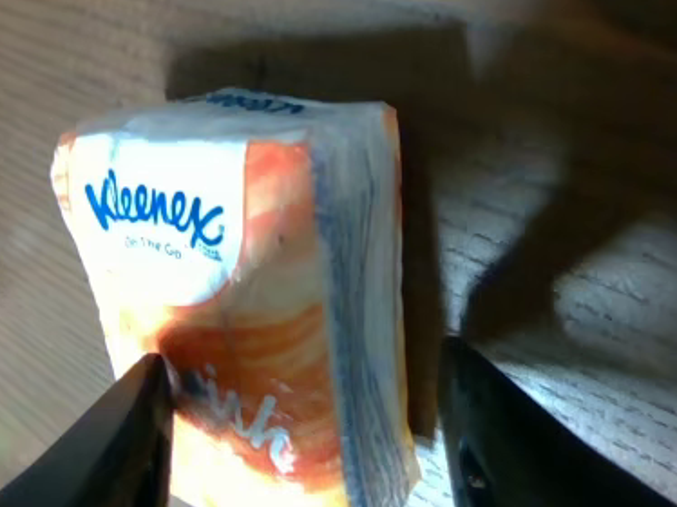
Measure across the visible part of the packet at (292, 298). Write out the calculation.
True span ≈ 5.0 cm
Edges: (101, 310), (399, 292)
Apparent span = √((399 - 101)² + (310 - 292)²) = 299 px
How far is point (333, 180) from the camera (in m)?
0.074
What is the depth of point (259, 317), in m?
0.080
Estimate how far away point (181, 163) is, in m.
0.080
